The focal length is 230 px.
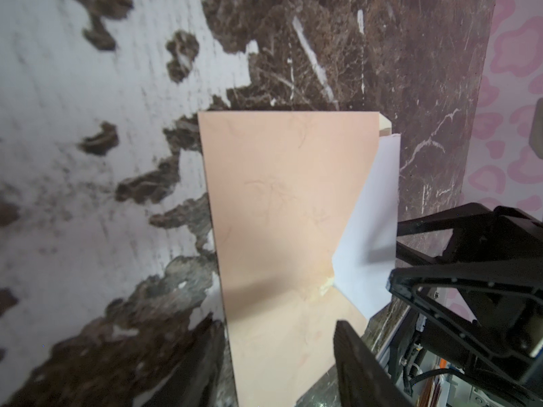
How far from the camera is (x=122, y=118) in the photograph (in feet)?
0.207

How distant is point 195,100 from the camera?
2.96 inches

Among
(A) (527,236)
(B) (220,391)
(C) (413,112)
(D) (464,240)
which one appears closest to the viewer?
(B) (220,391)

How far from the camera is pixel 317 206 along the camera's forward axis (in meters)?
0.122

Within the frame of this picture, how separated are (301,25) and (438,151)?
0.285m

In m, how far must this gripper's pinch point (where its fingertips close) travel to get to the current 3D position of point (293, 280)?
0.031

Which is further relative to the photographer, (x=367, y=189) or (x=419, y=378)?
(x=419, y=378)

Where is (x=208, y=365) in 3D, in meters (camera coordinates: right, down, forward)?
(-0.020, 0.049, 0.075)

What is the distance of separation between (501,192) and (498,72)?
23.2 centimetres

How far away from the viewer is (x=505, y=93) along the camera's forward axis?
44.4 centimetres

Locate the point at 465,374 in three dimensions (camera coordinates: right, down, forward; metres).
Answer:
(0.248, 0.204, 0.284)

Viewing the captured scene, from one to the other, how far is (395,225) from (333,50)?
5.02 inches

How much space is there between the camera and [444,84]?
261 mm

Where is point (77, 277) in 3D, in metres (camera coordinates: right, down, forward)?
(-0.052, 0.019, 0.062)

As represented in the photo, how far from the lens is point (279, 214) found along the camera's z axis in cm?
10.6

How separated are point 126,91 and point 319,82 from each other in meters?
0.087

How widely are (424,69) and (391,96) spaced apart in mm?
77

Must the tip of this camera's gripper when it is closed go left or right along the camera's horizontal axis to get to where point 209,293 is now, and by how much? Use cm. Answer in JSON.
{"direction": "left", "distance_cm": 2.7}

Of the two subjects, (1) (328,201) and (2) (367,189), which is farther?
(2) (367,189)

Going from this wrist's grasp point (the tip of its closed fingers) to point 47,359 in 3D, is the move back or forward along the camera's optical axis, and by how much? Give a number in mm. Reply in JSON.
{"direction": "back", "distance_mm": 33}

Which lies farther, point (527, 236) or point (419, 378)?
point (419, 378)

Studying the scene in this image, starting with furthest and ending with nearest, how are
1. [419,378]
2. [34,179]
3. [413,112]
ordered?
[419,378] → [413,112] → [34,179]

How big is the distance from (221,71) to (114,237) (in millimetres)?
60

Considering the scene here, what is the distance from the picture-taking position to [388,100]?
0.169m

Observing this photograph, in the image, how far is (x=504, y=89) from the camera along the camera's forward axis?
443 mm

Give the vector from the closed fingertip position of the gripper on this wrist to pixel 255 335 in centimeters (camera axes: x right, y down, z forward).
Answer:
(-1.0, 1.0, 1.8)

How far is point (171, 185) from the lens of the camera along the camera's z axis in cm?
7.5
